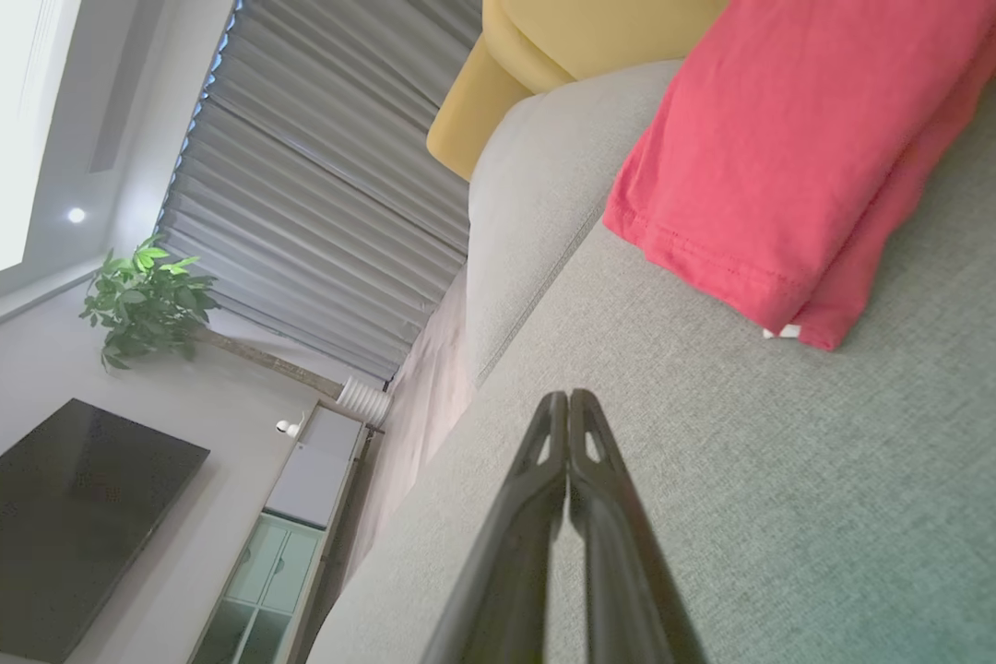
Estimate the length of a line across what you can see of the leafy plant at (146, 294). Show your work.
Actual size ≈ 66.5 cm
Edges: (139, 246), (155, 351)
Size in the image = √((155 − 139)² + (351 − 246)²) = 106 px
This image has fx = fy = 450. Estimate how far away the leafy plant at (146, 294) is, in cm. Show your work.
Depth = focal length × actual size / size in the image = 450 × 66.5 / 106 = 282.3 cm
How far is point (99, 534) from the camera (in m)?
1.912
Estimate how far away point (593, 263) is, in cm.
35.4
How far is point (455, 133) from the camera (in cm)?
252.0
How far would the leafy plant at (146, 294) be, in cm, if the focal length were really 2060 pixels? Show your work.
Depth = focal length × actual size / size in the image = 2060 × 66.5 / 106 = 1292.4 cm
